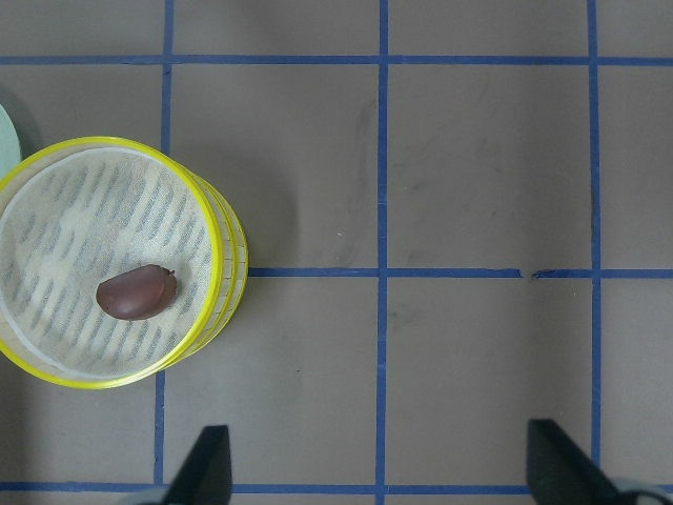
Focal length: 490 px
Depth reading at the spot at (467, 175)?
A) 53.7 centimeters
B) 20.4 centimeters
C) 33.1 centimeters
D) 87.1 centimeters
A
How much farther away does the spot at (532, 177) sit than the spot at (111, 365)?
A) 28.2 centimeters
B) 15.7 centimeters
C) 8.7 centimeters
C
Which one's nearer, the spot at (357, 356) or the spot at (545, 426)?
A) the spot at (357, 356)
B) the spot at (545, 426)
B
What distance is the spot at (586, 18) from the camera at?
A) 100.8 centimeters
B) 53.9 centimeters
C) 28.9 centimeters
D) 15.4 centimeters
B
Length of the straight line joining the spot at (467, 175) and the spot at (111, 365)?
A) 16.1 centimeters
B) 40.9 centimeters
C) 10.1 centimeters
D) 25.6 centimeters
B
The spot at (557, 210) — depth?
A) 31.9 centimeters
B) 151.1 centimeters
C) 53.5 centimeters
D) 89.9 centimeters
C
